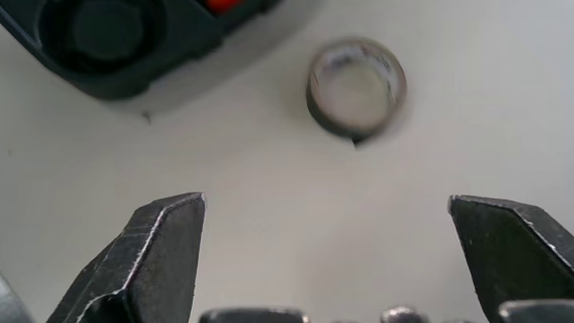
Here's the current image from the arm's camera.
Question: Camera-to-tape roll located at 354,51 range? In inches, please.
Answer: The depth is 8.6 inches.

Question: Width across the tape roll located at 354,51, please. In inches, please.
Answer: 2.1 inches, roughly.

